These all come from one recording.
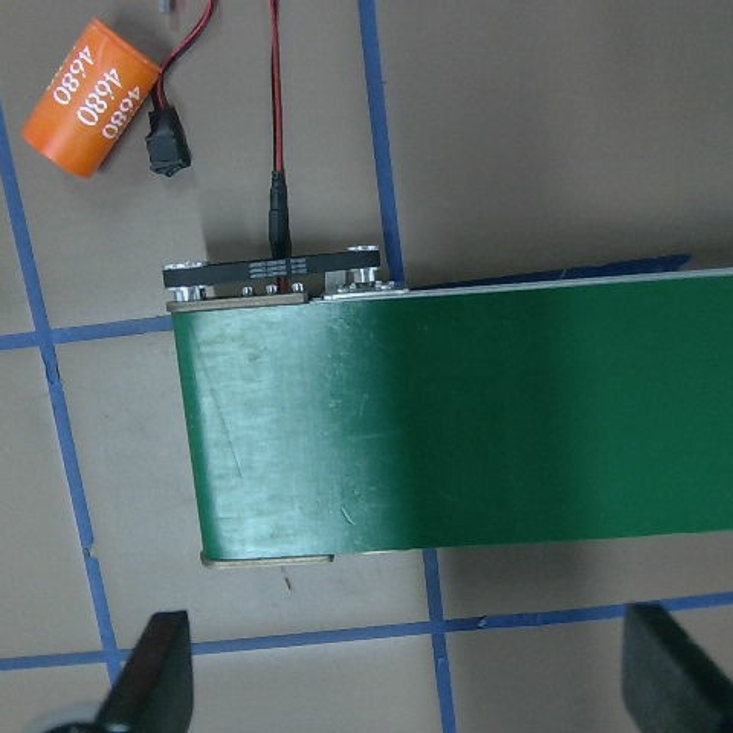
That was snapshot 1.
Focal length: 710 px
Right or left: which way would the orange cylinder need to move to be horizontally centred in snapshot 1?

right

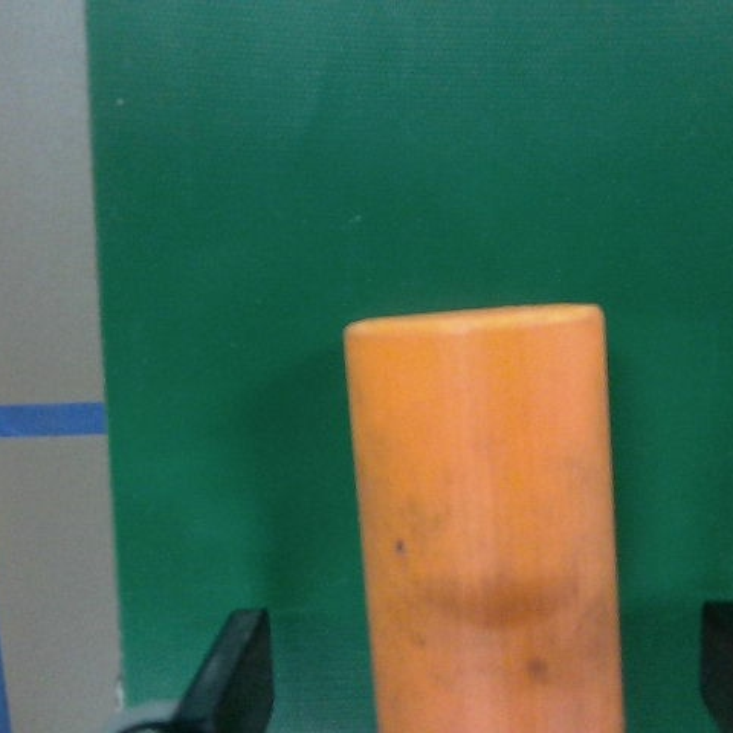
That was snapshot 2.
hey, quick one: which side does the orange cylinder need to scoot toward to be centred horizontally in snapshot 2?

left

